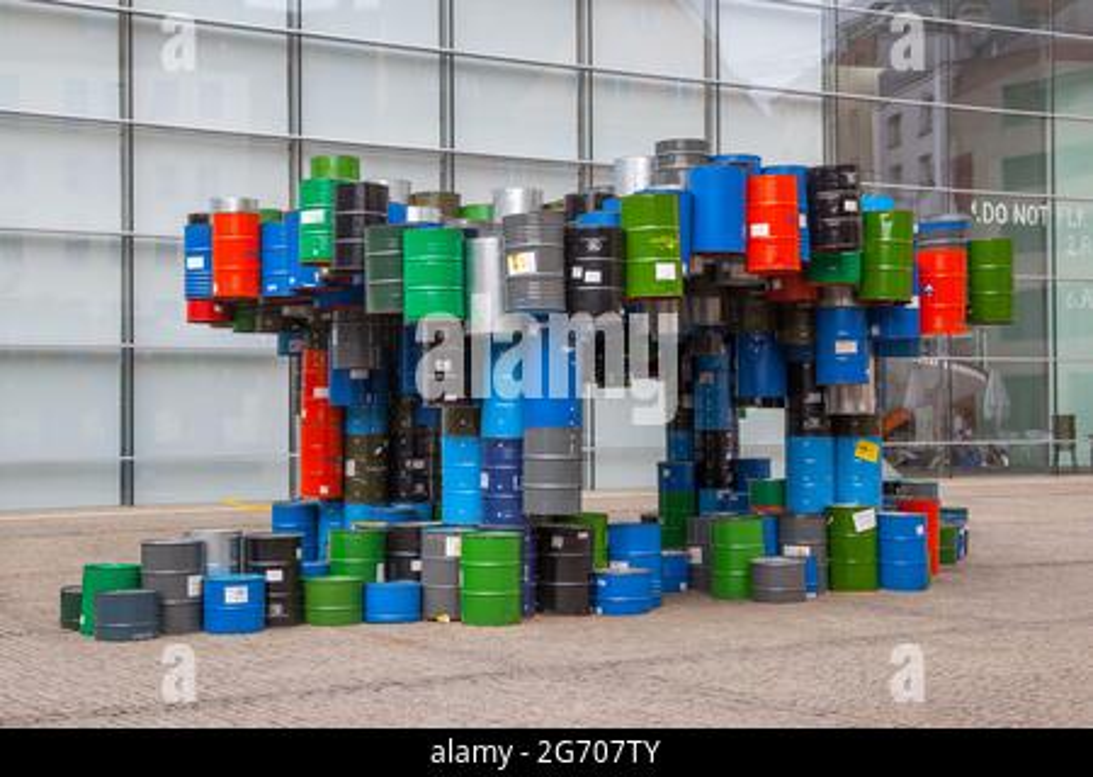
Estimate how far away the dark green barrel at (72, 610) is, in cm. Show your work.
Edges: (71, 584), (71, 630)
Physical size ~ 32.9 cm
Size in pixels = 630 - 584 = 46 px
Focal length ~ 1620 px
Depth = focal length * physical size / size in pixels = 1620 * 32.9 / 46 = 1158.7 cm
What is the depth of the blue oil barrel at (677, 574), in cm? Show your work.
Edges: (675, 550), (675, 593)
Physical size ~ 37.2 cm
Size in pixels = 593 - 550 = 43 px
Depth = focal length * physical size / size in pixels = 1620 * 37.2 / 43 = 1401.5 cm
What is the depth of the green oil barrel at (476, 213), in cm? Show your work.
Edges: (459, 213), (494, 213)
Physical size ~ 37.4 cm
Size in pixels = 494 - 459 = 35 px
Depth = focal length * physical size / size in pixels = 1620 * 37.4 / 35 = 1731.1 cm
